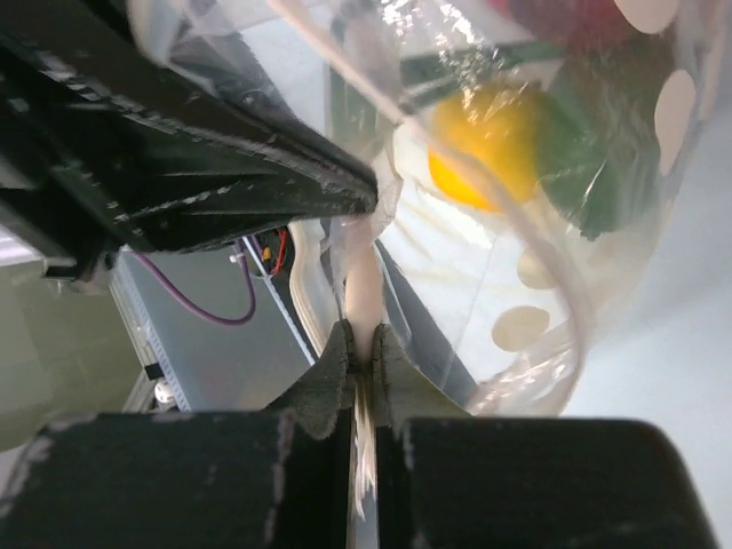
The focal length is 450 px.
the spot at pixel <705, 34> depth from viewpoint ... 233 mm
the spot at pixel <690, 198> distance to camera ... 253 mm
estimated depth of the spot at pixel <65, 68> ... 100 mm
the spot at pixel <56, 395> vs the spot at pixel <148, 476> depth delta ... 1572 mm
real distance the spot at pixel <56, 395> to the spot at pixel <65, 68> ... 1907 mm
